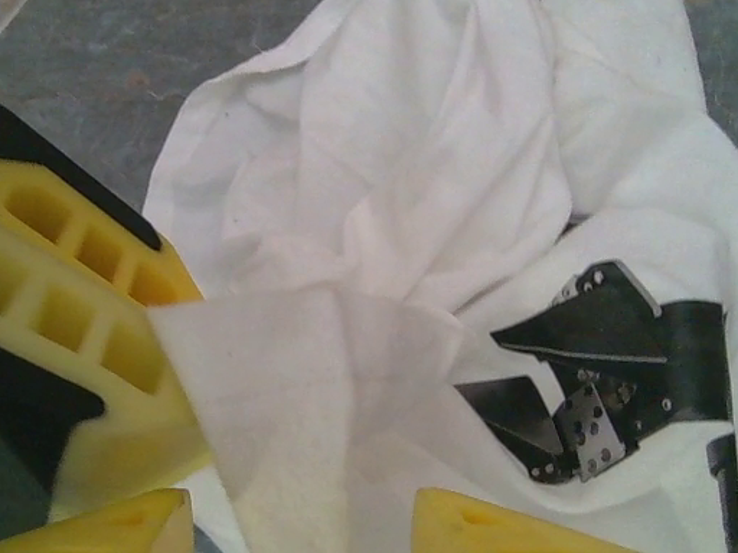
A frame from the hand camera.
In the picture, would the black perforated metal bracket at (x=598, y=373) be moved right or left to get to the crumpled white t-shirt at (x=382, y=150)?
left
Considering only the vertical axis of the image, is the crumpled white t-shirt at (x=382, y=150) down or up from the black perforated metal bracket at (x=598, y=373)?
up
